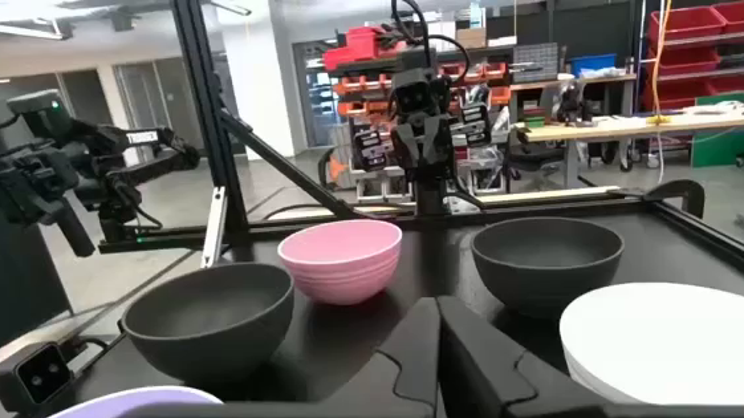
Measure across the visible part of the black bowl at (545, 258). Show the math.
Real size: about 13.0 cm
Edge pixels: (476, 267), (617, 267)
Apparent size = 617 - 476 = 141 px
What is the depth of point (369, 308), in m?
0.512
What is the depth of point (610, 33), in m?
4.064
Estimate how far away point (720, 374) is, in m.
0.269
